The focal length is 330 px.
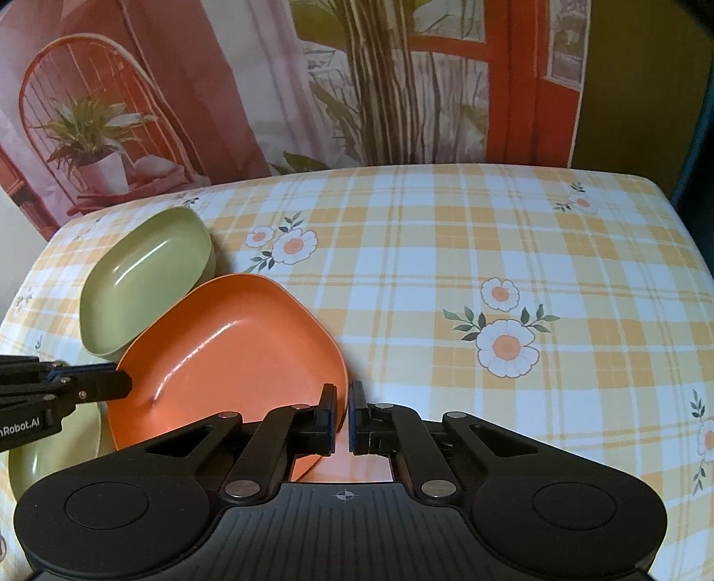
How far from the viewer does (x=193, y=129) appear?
0.39 meters

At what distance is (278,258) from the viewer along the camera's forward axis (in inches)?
10.38

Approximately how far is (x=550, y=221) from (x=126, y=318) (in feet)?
1.25

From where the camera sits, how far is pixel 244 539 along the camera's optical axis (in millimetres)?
42

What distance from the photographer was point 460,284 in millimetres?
214

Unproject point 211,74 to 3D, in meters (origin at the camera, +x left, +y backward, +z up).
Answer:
(0.158, -0.307, 0.289)

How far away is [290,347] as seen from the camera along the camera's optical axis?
0.18 metres

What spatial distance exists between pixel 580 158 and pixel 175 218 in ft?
1.48

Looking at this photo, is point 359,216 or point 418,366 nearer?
point 418,366

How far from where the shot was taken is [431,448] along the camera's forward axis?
0.07 m

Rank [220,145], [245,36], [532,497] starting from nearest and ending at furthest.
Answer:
[532,497] < [245,36] < [220,145]

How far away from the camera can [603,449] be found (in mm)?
132

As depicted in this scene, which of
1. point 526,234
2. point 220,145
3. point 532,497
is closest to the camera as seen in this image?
point 532,497

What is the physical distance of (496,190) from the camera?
262mm

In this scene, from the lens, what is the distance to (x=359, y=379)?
0.632ft

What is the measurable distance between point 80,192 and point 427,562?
2.624 ft

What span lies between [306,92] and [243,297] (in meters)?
0.27

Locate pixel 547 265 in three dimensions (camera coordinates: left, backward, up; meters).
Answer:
(-0.149, -0.207, 0.034)

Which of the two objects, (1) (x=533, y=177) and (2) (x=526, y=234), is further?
(1) (x=533, y=177)

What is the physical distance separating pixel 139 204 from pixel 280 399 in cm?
40.6

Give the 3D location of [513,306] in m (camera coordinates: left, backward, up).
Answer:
(-0.112, -0.196, 0.004)

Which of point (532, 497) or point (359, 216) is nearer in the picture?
point (532, 497)

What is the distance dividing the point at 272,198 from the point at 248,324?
17.0cm
